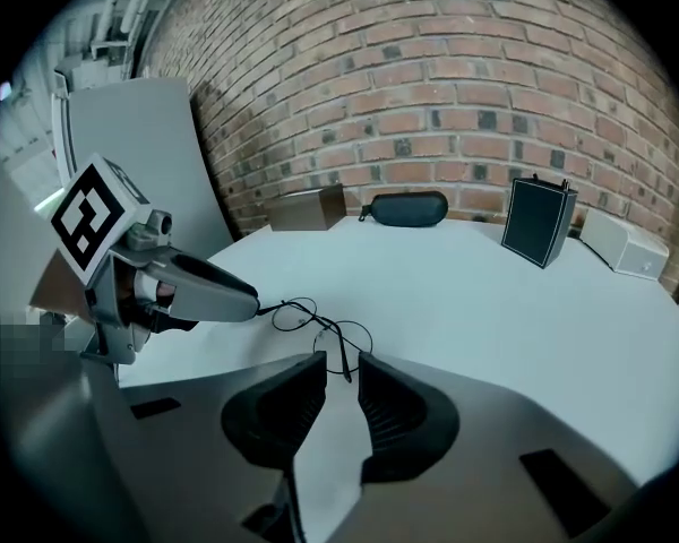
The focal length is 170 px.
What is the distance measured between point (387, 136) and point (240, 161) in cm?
55.6

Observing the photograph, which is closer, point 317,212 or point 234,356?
point 234,356

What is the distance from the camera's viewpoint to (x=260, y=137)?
17.81 inches

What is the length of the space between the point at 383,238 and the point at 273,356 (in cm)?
27.4

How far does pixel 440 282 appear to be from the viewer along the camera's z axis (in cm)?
19.8

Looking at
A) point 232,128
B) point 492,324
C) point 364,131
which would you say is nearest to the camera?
point 492,324

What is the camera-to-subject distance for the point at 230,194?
67.5 cm

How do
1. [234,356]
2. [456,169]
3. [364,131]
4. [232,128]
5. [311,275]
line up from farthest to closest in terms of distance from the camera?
1. [232,128]
2. [364,131]
3. [456,169]
4. [311,275]
5. [234,356]

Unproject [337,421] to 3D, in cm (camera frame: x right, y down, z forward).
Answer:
(-0.1, 11.0, 10.2)

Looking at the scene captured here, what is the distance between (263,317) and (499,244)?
40.0cm

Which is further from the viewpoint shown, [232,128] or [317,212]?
[232,128]

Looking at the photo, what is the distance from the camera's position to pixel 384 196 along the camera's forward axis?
346 millimetres

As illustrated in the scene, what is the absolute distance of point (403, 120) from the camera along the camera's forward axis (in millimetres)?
291

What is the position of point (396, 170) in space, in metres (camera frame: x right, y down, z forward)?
(0.138, -0.246, 0.366)

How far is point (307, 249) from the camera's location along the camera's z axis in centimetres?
34.5

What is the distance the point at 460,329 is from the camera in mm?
140

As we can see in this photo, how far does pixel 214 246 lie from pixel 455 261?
849mm

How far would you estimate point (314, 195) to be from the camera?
36.8cm

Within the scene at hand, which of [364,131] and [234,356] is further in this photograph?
[364,131]

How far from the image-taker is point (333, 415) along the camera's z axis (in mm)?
106

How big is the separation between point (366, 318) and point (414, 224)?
0.25 meters

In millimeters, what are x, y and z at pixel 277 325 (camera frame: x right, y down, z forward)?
(-73, 64, 192)

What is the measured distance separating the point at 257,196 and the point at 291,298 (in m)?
0.57
